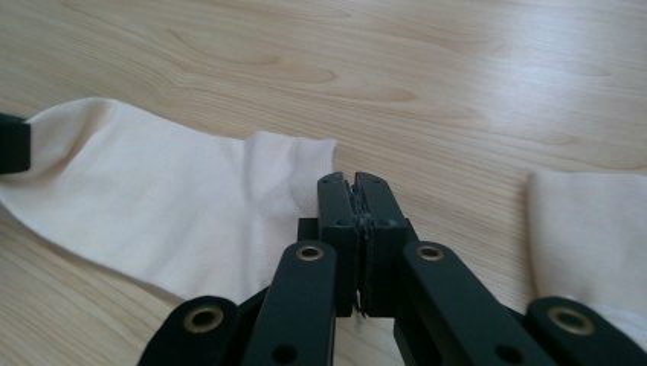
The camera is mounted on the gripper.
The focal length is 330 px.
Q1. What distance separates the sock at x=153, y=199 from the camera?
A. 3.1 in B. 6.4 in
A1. B.

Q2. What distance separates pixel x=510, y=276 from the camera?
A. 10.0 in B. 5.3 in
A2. B.

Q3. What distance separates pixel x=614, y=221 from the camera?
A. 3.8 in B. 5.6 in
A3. B.

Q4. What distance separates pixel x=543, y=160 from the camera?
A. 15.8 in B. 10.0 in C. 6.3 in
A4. C.

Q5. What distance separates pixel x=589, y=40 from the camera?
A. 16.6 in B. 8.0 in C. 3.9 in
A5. B.

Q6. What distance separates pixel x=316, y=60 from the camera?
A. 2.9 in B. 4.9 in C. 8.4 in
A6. C.

